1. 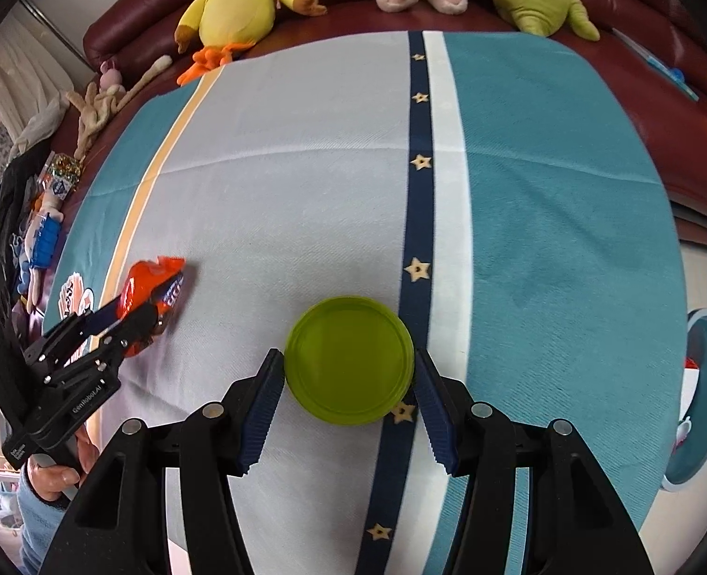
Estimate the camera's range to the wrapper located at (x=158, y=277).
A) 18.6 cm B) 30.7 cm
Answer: A
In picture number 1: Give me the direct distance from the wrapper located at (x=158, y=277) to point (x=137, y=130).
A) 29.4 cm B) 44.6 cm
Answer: B
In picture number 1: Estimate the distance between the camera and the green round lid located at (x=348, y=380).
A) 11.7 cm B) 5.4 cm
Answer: A
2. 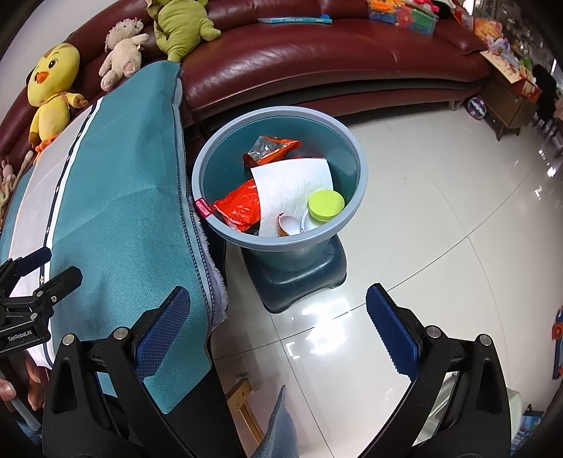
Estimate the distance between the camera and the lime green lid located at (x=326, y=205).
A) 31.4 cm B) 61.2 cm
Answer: A
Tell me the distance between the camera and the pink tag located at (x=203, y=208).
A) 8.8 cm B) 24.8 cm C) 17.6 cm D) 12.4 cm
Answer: B
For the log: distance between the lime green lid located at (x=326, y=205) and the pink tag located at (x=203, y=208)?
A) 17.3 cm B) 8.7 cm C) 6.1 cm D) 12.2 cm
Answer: A
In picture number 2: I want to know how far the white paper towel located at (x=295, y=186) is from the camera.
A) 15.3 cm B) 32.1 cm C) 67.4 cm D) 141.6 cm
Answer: B
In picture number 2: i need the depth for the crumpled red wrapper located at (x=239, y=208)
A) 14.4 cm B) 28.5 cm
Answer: B
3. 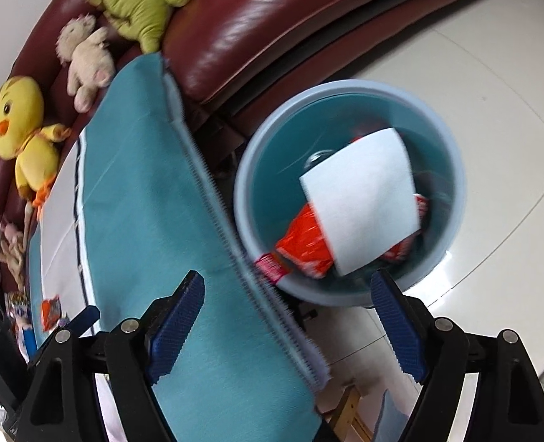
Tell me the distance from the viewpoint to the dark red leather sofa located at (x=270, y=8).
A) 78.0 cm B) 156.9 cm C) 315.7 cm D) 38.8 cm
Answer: D
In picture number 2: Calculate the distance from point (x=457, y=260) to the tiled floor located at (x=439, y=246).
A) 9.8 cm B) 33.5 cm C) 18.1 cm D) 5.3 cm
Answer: A
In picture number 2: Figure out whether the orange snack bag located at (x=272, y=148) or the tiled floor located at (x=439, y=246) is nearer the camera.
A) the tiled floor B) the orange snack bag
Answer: B
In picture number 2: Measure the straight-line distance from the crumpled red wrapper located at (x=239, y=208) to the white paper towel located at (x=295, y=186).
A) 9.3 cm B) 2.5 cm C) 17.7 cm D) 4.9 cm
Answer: A
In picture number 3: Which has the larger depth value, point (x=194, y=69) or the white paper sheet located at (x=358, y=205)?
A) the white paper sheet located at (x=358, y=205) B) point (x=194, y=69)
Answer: B
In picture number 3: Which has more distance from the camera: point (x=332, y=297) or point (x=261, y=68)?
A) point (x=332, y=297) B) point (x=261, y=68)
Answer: B
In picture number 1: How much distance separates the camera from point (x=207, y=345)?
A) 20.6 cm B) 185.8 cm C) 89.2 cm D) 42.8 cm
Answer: A
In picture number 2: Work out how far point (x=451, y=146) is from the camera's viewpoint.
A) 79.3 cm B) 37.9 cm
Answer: A
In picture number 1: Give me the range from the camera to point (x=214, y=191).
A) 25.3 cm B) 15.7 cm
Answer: A
